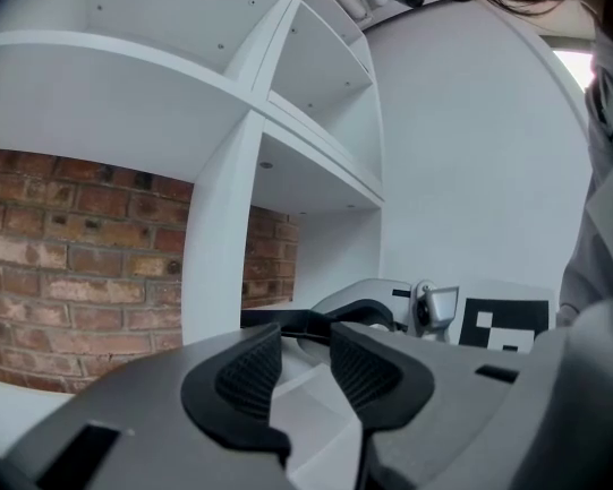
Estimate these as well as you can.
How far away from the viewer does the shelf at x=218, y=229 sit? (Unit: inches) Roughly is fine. Around 5 in.
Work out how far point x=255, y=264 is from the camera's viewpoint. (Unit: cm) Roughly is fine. Around 47 cm.
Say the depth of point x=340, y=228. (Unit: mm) Around 365 mm.
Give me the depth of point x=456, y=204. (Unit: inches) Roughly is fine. Around 18 in.
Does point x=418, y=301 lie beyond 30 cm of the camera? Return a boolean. False
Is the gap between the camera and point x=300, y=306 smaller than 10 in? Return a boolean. False
